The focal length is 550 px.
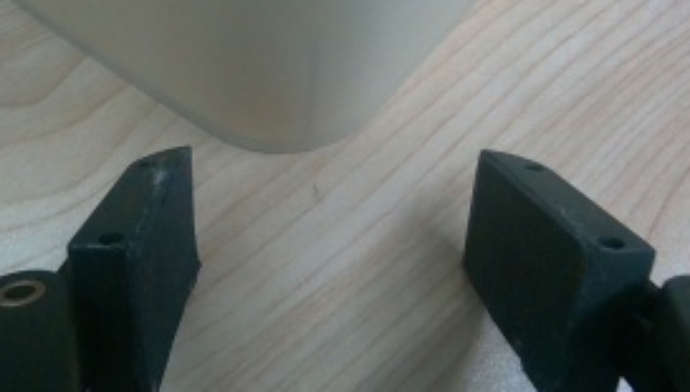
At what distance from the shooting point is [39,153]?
0.364 feet

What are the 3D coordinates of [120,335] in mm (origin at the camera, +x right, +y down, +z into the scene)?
(-28, 17, 65)

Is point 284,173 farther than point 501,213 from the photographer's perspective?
Yes

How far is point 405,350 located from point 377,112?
0.052m

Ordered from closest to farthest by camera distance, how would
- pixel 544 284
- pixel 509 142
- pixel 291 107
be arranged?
pixel 544 284
pixel 291 107
pixel 509 142

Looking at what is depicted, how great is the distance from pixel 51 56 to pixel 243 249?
68 millimetres

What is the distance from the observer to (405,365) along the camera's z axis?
0.101m

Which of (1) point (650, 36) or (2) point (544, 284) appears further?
(1) point (650, 36)

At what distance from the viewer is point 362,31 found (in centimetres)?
8.9

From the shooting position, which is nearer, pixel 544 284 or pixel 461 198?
pixel 544 284

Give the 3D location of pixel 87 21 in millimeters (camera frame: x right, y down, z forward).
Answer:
(-55, -37, 110)

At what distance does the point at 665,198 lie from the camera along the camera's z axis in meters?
0.123

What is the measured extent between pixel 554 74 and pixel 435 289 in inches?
2.47

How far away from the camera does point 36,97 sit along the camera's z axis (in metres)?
0.117

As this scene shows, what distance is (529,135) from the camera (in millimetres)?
126

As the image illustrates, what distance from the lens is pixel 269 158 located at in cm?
11.7

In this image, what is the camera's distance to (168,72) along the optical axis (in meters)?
0.105

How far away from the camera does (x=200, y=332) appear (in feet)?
0.325

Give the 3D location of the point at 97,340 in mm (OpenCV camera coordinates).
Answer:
(-30, 18, 65)

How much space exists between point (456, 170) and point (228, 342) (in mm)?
59

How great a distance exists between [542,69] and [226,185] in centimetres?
8.0

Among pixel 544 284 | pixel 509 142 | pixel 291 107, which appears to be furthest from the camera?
pixel 509 142

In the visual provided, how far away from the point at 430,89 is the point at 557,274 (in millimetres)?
65
